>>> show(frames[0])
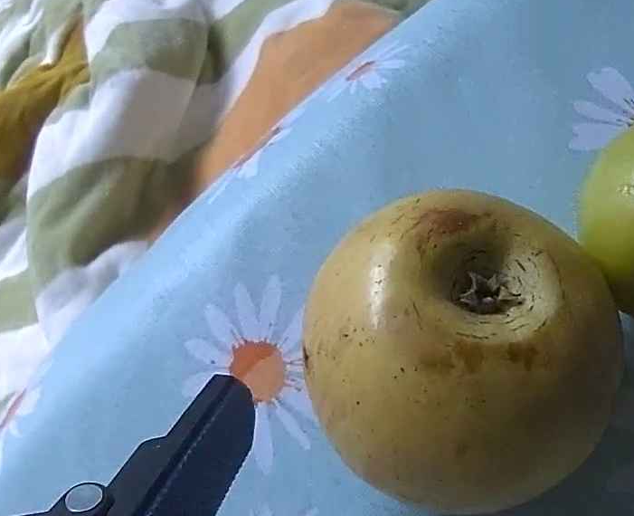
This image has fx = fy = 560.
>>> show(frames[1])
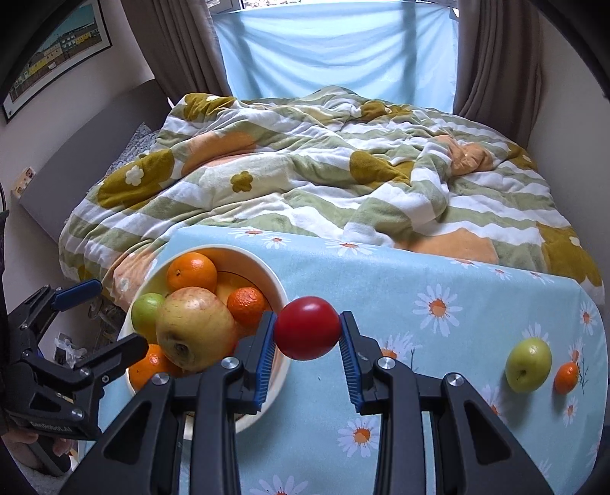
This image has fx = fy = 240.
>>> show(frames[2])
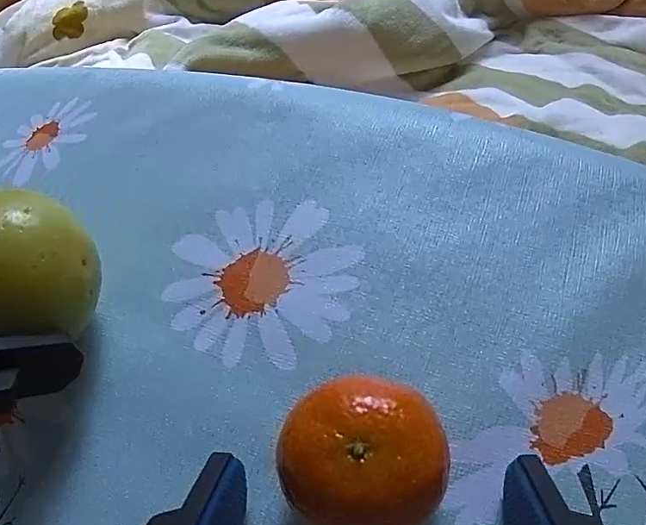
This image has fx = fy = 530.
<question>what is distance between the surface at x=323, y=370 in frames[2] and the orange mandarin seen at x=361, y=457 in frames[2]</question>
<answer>Straight line: 4.5 cm.</answer>
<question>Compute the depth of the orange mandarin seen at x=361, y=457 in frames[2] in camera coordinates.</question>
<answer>It's roughly 9.4 cm from the lens.</answer>
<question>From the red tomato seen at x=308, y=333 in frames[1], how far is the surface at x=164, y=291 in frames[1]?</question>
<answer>Straight line: 22.1 cm.</answer>
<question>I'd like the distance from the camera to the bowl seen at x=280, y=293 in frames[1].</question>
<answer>19.8 cm from the camera.</answer>
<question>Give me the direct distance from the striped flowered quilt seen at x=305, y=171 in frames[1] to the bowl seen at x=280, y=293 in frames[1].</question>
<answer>They're about 47.8 cm apart.</answer>
